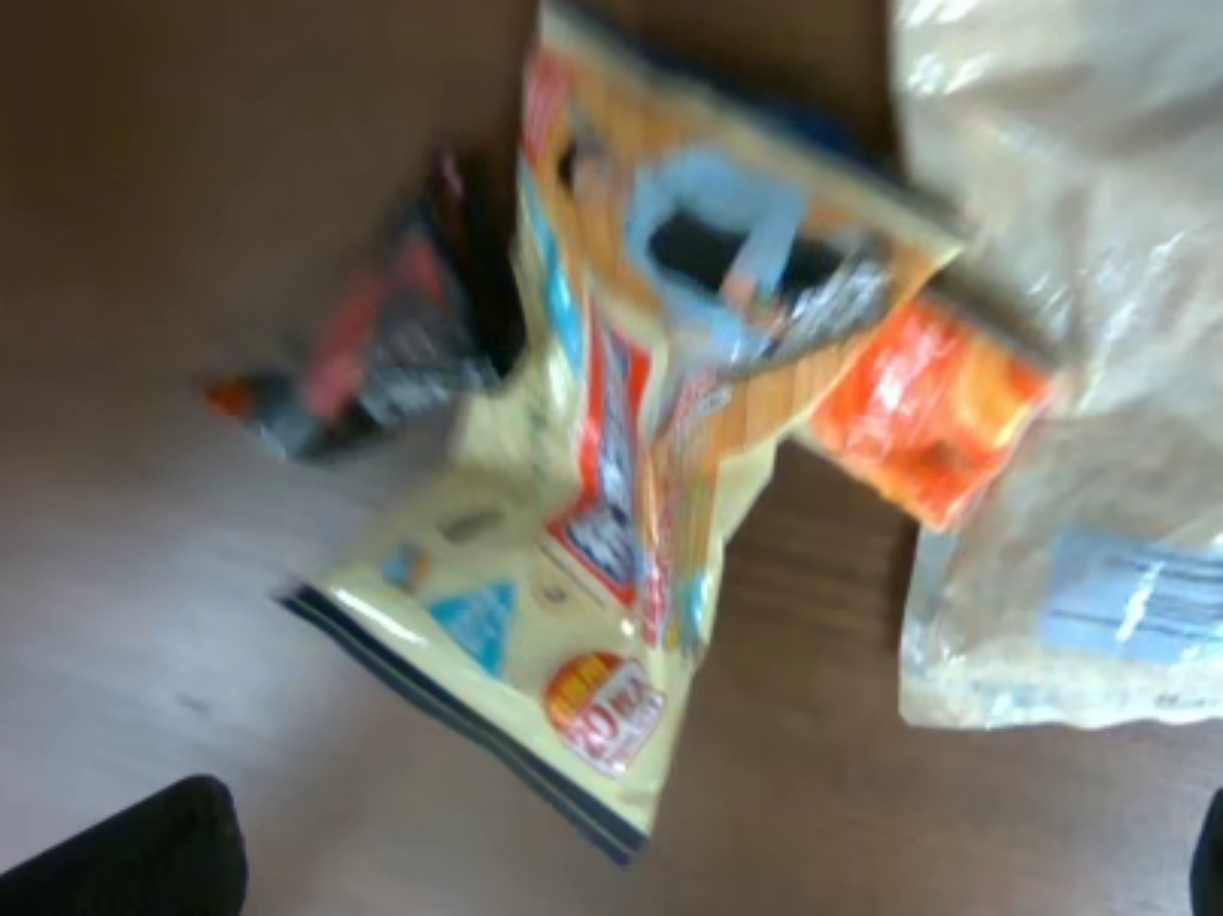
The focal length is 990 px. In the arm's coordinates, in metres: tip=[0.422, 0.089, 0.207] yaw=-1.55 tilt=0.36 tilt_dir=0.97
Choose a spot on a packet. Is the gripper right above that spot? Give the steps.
Packet: pixel (717, 250)
Going straight down, the gripper lands at: (915, 458)
Offset right in the image ≈ -0.049 m
Offset up in the image ≈ 0.055 m
Image right, in the arm's axes = (cos(yaw), sin(yaw)) = (cos(-1.55), sin(-1.55)) = (0.021, -1.000)
Image up, in the arm's axes = (-sin(yaw), cos(yaw)) = (1.000, 0.021)
Move = offset right * image right + offset up * image up = -0.049 * (0.021, -1.000) + 0.055 * (1.000, 0.021) = (0.054, 0.050) m
New position = tip + move = (0.422, 0.089) + (0.054, 0.050) = (0.476, 0.139) m
Distance to move = sqrt(0.054^2 + 0.050^2) = 0.074 m
Lined up (within 0.02 m)? 0.074 >= 0.02, so no
